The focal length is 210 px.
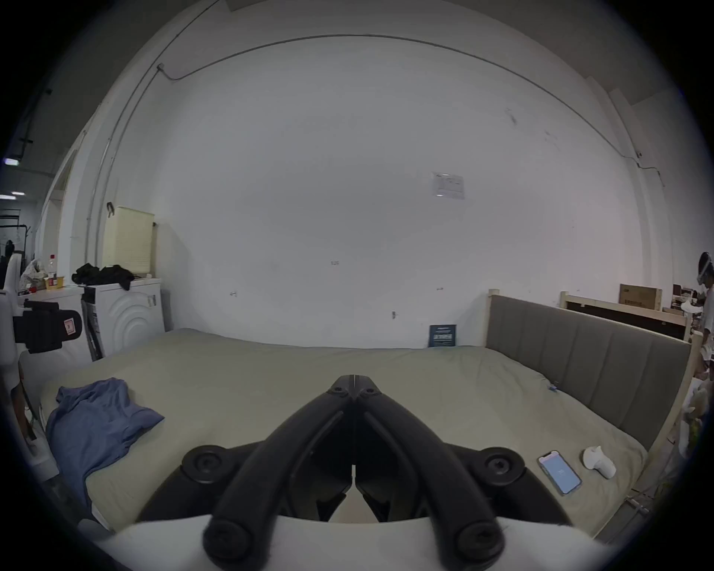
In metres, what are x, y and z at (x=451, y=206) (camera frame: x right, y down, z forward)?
(0.561, -0.474, 1.125)

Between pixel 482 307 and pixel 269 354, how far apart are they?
1.246 m

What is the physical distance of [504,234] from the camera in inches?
44.59

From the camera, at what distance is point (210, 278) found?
1153 mm

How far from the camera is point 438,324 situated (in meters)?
1.169

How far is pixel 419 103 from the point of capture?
1063 mm

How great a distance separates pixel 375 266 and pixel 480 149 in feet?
3.643

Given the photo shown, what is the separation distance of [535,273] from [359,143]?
4.824 feet

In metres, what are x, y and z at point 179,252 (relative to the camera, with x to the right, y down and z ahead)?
(-1.258, -0.237, 1.143)

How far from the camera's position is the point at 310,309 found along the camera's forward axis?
1.162 meters

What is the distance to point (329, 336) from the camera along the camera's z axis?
1171mm

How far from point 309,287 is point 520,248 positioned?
139.8 centimetres

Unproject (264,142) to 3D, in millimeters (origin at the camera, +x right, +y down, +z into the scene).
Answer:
(-601, -933, 1088)

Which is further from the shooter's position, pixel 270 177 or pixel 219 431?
pixel 270 177

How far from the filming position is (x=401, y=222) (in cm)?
113.3

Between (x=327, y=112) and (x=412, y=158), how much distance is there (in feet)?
2.116

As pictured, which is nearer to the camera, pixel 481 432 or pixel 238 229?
pixel 481 432

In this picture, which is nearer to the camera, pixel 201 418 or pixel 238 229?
pixel 201 418

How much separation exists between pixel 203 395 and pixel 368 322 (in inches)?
34.66

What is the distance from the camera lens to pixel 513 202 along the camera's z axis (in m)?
1.115

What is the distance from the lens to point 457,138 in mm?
1085
